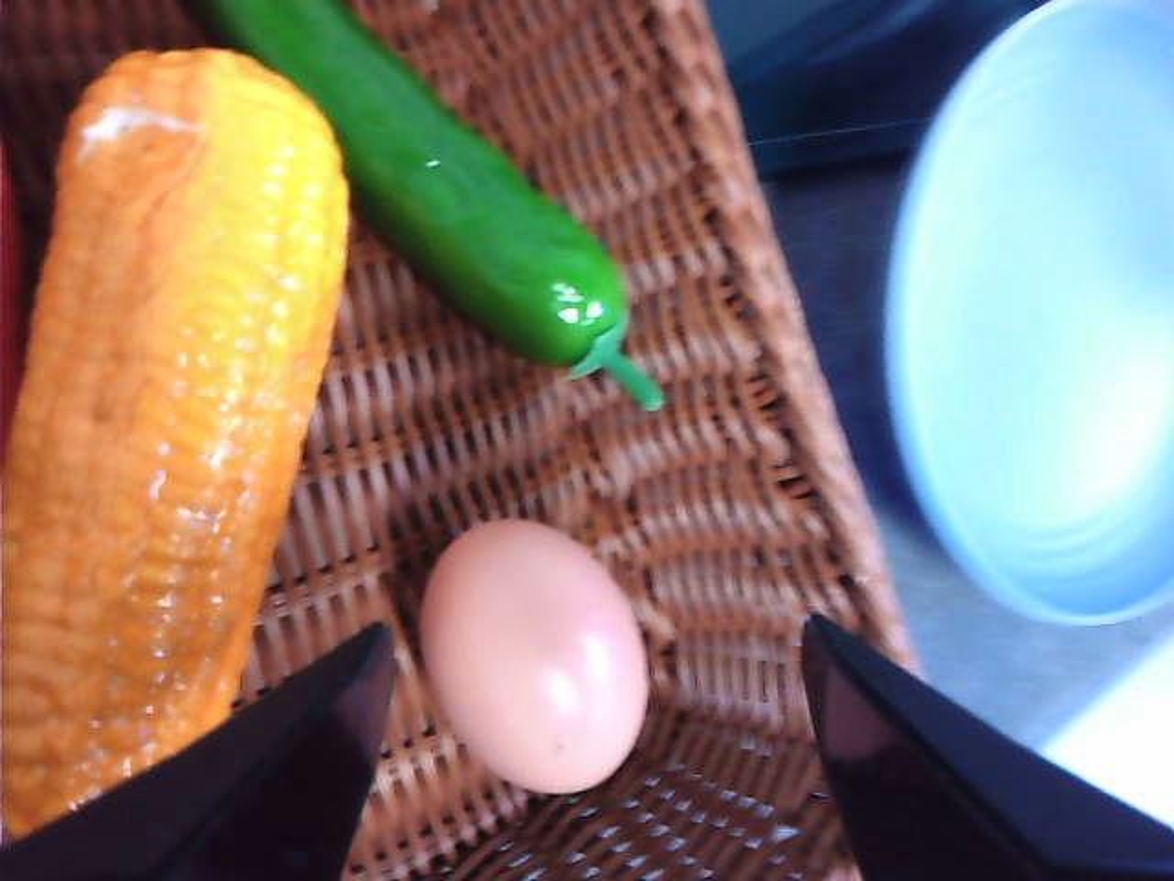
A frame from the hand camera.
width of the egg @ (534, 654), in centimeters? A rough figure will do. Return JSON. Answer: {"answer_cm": 4}
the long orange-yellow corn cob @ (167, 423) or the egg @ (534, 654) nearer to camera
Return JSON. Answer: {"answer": "long orange-yellow corn cob"}
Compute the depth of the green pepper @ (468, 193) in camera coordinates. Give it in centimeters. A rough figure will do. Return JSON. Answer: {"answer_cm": 18}
